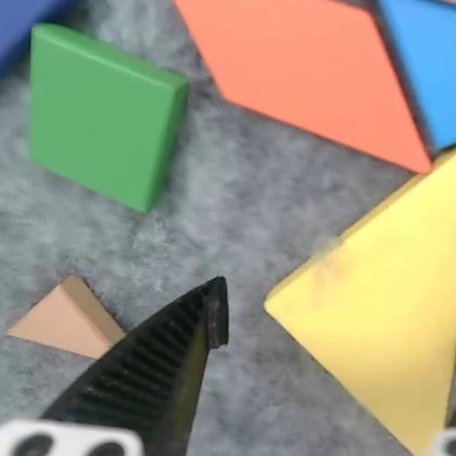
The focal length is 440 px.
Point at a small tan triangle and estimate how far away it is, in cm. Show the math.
Pixel: (68, 321)
Edges: (40, 301), (89, 357)
Span in the image = √((89 − 40)² + (357 − 301)²) = 74 px
Physical span ≈ 2.4 cm
Depth = focal length × physical span ÷ span in the image = 440 × 2.4 ÷ 74 = 14.3 cm
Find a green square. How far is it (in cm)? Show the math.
Pixel: (101, 111)
Edges: (68, 178), (122, 50)
Span in the image = √((122 − 68)² + (178 − 50)²) = 139 px
Physical span ≈ 3.6 cm
Depth = focal length × physical span ÷ span in the image = 440 × 3.6 ÷ 139 = 11.4 cm
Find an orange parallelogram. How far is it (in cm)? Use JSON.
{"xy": [299, 70], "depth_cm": 9.3}
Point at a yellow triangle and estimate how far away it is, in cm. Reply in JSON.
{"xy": [396, 321], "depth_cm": 11.4}
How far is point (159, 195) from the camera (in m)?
0.121
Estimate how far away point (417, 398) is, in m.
0.123
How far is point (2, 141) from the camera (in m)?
0.128
